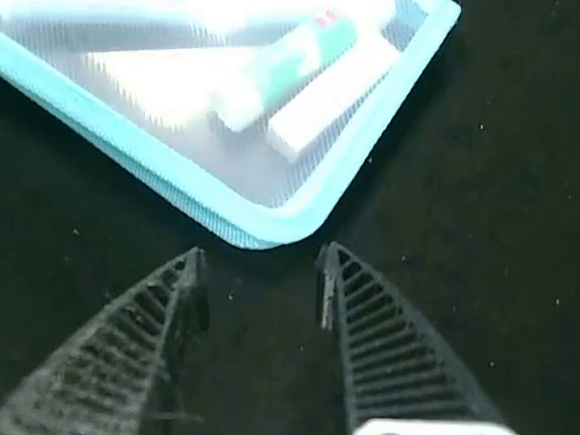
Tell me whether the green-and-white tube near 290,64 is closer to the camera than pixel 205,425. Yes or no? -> No
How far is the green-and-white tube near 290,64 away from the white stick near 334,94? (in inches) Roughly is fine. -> 1
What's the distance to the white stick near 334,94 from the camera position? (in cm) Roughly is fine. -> 23
